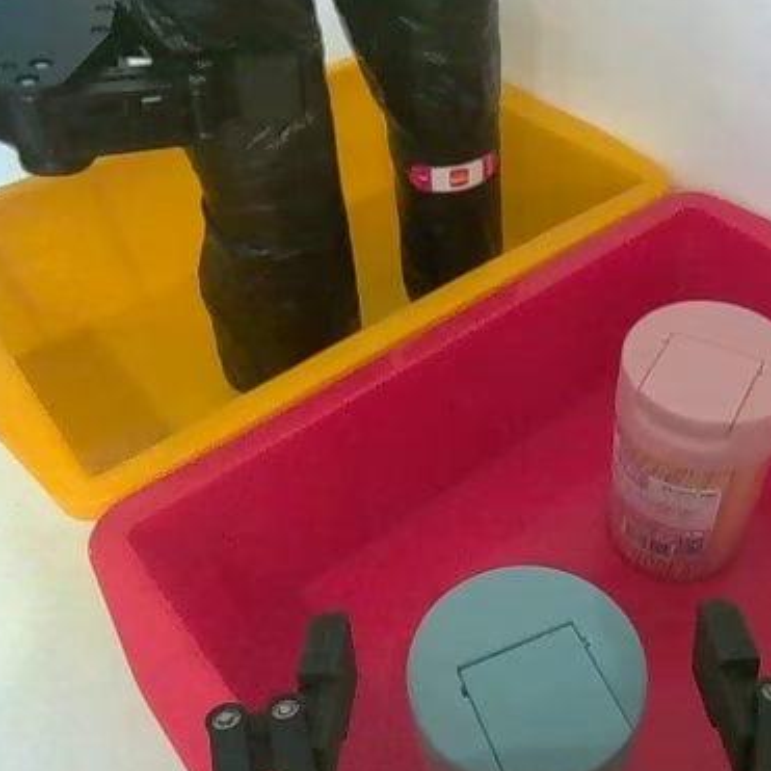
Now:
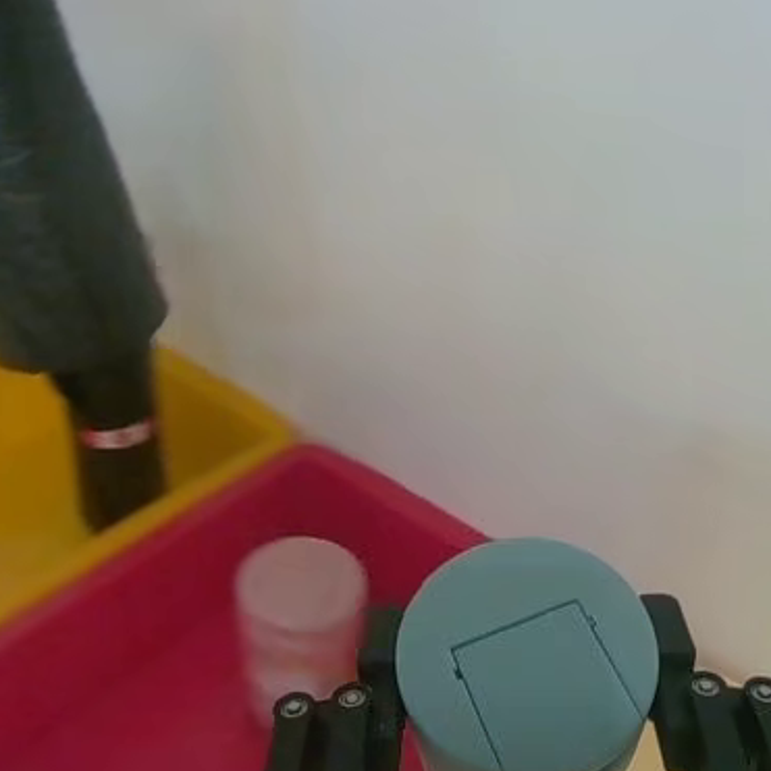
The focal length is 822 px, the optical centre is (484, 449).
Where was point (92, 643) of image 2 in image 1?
[423, 425]
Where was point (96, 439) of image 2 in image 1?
[429, 178]
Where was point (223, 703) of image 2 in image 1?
[573, 520]
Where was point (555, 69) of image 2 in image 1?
out of view
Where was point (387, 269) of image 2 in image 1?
out of view
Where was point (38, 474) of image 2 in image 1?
[357, 241]
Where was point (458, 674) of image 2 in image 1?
moved
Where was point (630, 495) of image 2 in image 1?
out of view
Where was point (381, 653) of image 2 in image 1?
on the gripper
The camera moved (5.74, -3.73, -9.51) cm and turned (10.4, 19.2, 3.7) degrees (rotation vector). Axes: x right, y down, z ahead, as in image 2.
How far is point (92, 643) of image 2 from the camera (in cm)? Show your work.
Match in image 1: (423, 425)
Lens distortion: small
Without the rotation = (423, 425) rotated by (-10.4, -19.2, -3.7) degrees = (128, 595)
Shift in y = 595 - 643 = -48 px
Pixels from centre = 595 - 449 = 146 px
Depth = (focal length · move down - pixels from centre · move ahead) / shift = (822 · (-3.73) - 146 · (-9.51)) / (-48) = (-3066.06 - (-1388.46)) / (-48) = -1677.6 / (-48) = 34.9 cm
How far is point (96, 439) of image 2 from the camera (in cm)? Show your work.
Match in image 1: (429, 178)
Lens distortion: small
Without the rotation = (429, 178) rotated by (-10.4, -19.2, -3.7) degrees = (129, 335)
Shift in y = 335 - 439 = -104 px
Pixels from centre = 335 - 449 = -114 px
Depth = (focal length · move down - pixels from centre · move ahead) / shift = (822 · (-3.73) - (-114) · (-9.51)) / (-104) = (-3066.06 - 1084.14) / (-104) = -4150.2 / (-104) = 39.9 cm
